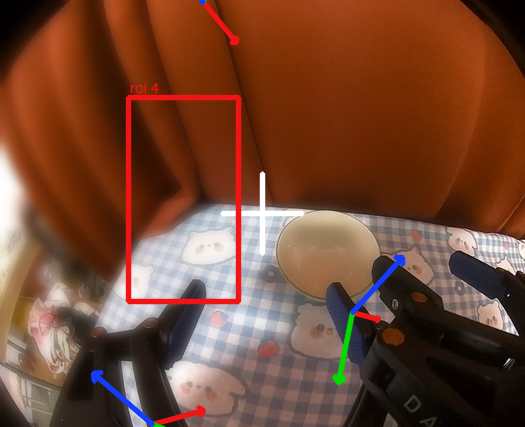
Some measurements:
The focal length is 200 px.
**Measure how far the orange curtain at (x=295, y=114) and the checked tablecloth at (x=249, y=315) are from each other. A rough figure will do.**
~269 mm

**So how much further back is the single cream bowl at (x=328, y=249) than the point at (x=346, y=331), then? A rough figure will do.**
~188 mm

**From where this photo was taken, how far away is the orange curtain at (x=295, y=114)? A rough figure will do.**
~230 mm

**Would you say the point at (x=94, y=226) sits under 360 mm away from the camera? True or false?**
false

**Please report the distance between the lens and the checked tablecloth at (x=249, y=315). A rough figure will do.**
~251 mm

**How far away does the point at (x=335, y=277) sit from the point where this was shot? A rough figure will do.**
~246 mm

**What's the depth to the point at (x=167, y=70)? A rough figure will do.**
~171 mm

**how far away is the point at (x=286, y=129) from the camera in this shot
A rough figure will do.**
~251 mm

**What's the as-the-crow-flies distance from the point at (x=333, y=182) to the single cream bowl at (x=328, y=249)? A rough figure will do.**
~115 mm

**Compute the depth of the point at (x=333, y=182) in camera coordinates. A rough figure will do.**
~311 mm

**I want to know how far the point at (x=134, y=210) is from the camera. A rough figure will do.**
~395 mm

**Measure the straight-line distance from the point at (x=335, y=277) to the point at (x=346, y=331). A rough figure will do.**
~176 mm

